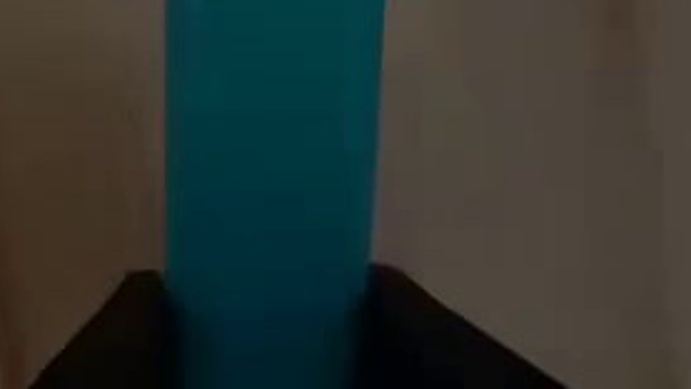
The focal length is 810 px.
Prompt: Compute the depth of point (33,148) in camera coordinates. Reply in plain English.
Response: 13.1 cm or so.

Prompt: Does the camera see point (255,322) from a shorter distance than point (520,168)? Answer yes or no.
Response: Yes

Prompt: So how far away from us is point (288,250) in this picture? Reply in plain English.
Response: Maybe 9.3 cm.

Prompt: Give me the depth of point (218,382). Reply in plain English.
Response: Around 9.4 cm.

